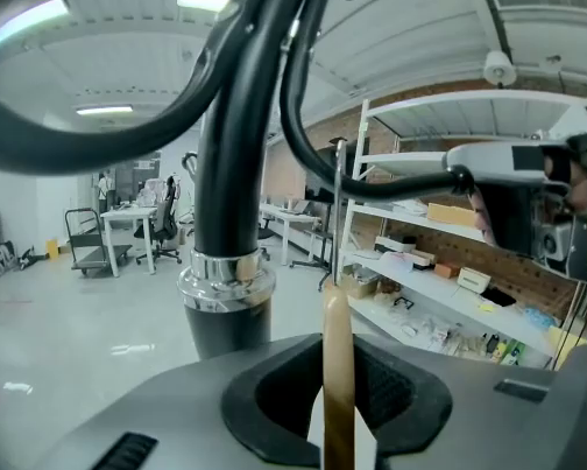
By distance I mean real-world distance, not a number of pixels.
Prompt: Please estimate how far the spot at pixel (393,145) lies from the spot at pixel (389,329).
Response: 1.961 m

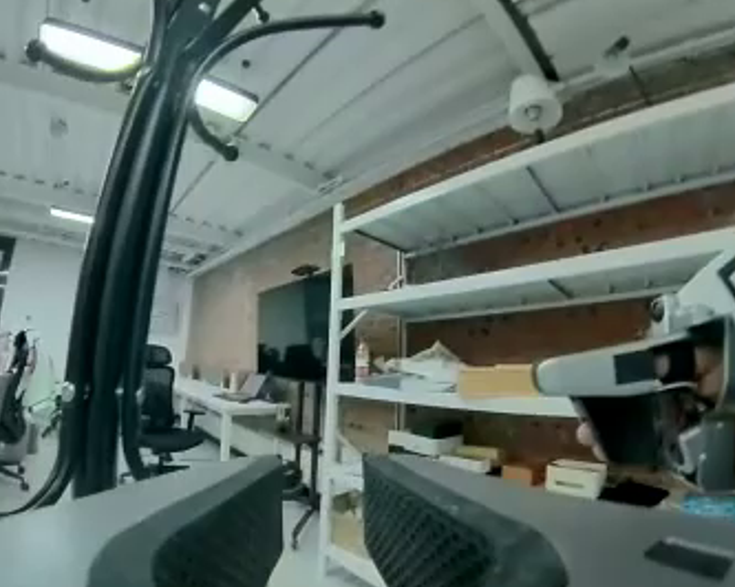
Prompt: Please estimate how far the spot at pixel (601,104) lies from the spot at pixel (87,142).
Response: 3.869 m

